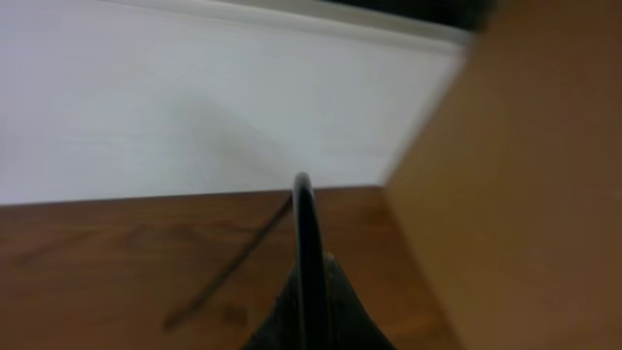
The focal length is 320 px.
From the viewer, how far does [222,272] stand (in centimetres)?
54.4

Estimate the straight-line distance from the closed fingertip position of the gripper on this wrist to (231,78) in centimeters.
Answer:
40.5

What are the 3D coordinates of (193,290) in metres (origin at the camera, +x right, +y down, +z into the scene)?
(-0.187, 0.191, 0.513)

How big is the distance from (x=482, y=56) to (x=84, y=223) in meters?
0.726

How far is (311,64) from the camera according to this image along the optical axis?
46.8cm

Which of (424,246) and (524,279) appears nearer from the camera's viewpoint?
(524,279)

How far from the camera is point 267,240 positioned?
0.611m

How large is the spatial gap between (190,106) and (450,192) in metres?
0.490

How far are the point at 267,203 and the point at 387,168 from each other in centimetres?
28.7

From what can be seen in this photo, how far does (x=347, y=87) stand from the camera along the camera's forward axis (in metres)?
0.520

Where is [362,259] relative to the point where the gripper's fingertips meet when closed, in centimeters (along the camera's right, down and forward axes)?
(11.3, 14.0, 55.2)

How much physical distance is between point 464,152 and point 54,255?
0.705m

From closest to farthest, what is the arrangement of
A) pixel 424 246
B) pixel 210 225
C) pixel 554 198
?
pixel 554 198 < pixel 210 225 < pixel 424 246

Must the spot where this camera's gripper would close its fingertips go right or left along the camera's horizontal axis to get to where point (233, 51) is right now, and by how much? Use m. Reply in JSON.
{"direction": "left", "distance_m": 0.099}

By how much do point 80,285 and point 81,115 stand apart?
25.5 cm

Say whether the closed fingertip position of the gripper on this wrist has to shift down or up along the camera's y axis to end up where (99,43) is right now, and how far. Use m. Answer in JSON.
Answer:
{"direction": "up", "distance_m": 0.186}

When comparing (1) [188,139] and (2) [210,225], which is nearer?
(1) [188,139]

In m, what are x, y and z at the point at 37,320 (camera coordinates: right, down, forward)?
(-0.372, 0.202, 0.430)

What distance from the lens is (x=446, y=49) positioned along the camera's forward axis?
524mm

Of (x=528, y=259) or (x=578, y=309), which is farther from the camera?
(x=528, y=259)

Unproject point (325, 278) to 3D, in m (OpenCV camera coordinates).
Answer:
(0.004, 0.027, 0.081)

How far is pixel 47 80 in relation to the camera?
376 mm

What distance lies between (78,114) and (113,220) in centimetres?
21.3

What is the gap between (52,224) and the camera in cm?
51.8

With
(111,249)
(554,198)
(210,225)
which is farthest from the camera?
(210,225)

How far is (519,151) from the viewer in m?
0.479

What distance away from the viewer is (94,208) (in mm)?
555
